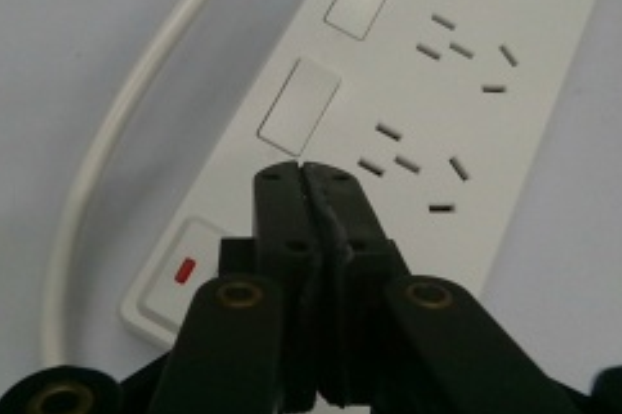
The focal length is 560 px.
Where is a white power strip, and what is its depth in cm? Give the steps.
Pixel: (404, 91)
Opposite edges: (274, 52), (517, 197)
Apparent size = sqrt((517 - 274)^2 + (197 - 52)^2) = 283 px
Actual size: about 8.4 cm
Depth = focal length * actual size / apparent size = 560 * 8.4 / 283 = 16.6 cm
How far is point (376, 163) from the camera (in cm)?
16.1
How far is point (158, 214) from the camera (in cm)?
17.5
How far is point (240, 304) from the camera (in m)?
0.073
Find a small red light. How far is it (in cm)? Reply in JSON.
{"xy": [188, 263], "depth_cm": 14.5}
